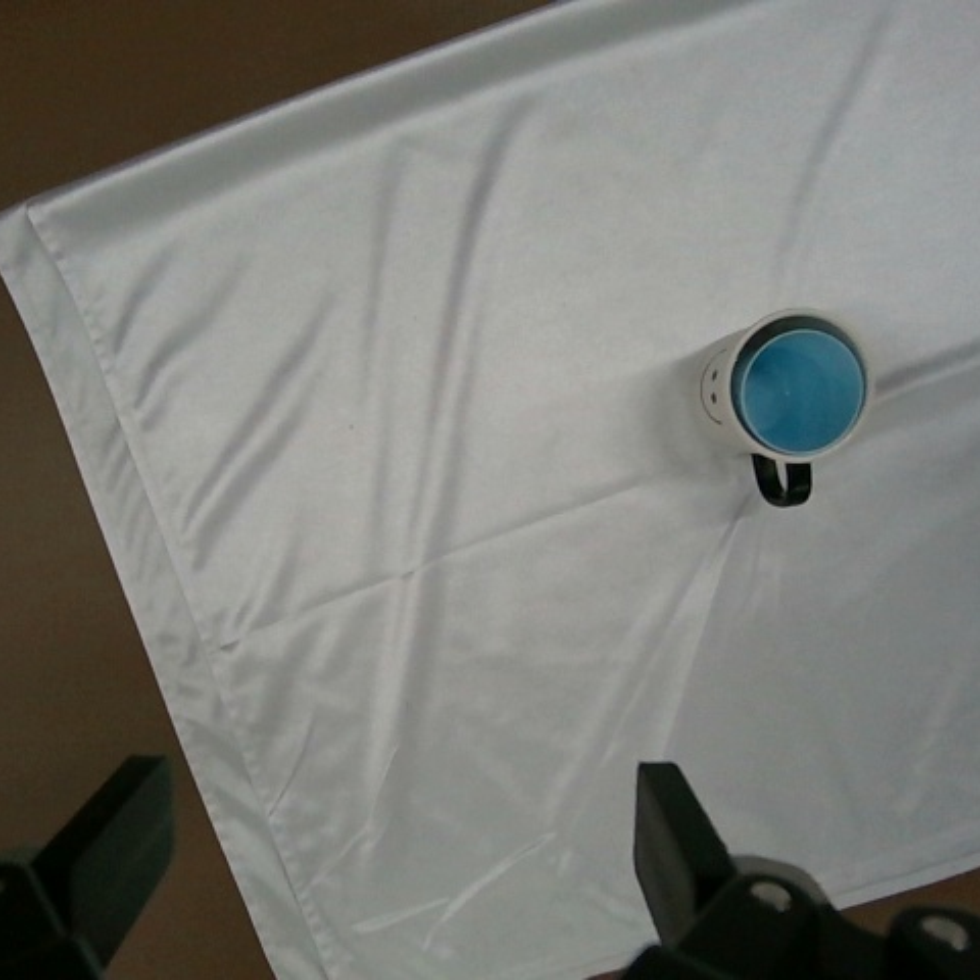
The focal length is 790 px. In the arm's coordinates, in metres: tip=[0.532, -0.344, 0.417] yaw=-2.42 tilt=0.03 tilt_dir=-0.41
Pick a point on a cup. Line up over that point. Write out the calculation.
Cup: at (782, 382)
Going straight down, the gripper lands at: (449, 546)
Error right in the picture: about 0.215 m
Error up in the picture: about 0.110 m
Picture right, in the arm's axes = (cos(yaw), sin(yaw)) = (cos(-2.42), sin(-2.42)) = (-0.751, -0.661)
Picture up, in the arm's axes = (-sin(yaw), cos(yaw)) = (0.661, -0.751)
Move = error right * picture right + error up * picture up = 0.215 * (-0.751, -0.661) + 0.110 * (0.661, -0.751) = (-0.089, -0.225) m
Target = tip + move = (0.532, -0.344) + (-0.089, -0.225) = (0.443, -0.569) m
Distance to move = sqrt((-0.089)^2 + (-0.225)^2) = 0.242 m
Already lined up (within 0.02 m)? 0.242 >= 0.02, so no
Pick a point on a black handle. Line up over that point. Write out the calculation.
Black handle: at (782, 495)
Going straight down, the gripper lands at: (449, 546)
Error right in the picture: about 0.230 m
Error up in the picture: about 0.036 m
Picture right, in the arm's axes = (cos(yaw), sin(yaw)) = (cos(-2.42), sin(-2.42)) = (-0.751, -0.661)
Picture up, in the arm's axes = (-sin(yaw), cos(yaw)) = (0.661, -0.751)
Move = error right * picture right + error up * picture up = 0.230 * (-0.751, -0.661) + 0.036 * (0.661, -0.751) = (-0.149, -0.179) m
Target = tip + move = (0.532, -0.344) + (-0.149, -0.179) = (0.383, -0.523) m
Distance to move = sqrt((-0.149)^2 + (-0.179)^2) = 0.233 m
Already lined up (within 0.02 m)? 0.233 >= 0.02, so no
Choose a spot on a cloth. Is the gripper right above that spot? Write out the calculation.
Cloth: at (364, 337)
Going straight down, the gripper lands at: (449, 546)
Error right in the picture: about -0.059 m
Error up in the picture: about 0.153 m
Picture right, in the arm's axes = (cos(yaw), sin(yaw)) = (cos(-2.42), sin(-2.42)) = (-0.751, -0.661)
Picture up, in the arm's axes = (-sin(yaw), cos(yaw)) = (0.661, -0.751)
Move = error right * picture right + error up * picture up = -0.059 * (-0.751, -0.661) + 0.153 * (0.661, -0.751) = (0.145, -0.076) m
Target = tip + move = (0.532, -0.344) + (0.145, -0.076) = (0.677, -0.420) m
Distance to move = sqrt(0.145^2 + (-0.076)^2) = 0.164 m
Lined up (within 0.02 m)? 0.164 >= 0.02, so no
